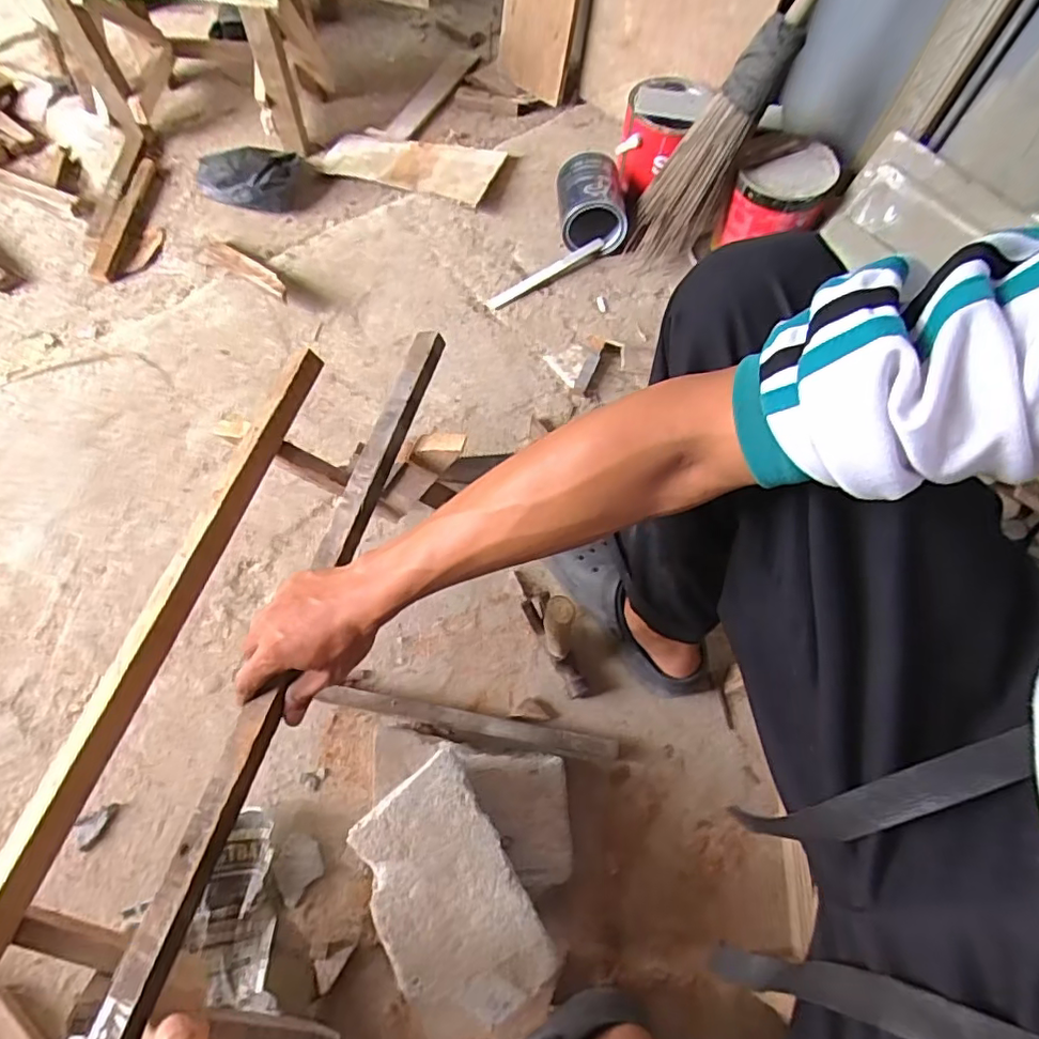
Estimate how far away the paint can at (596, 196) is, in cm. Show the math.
Endpoints: (588, 151), (602, 254)
Physical size ≈ 17.8 cm
Size in the image = √((602 - 588)² + (254 - 151)²) = 104 px
Focal length ≈ 610 px
Depth = focal length · physical size / size in the image = 610 · 17.8 / 104 = 104.4 cm
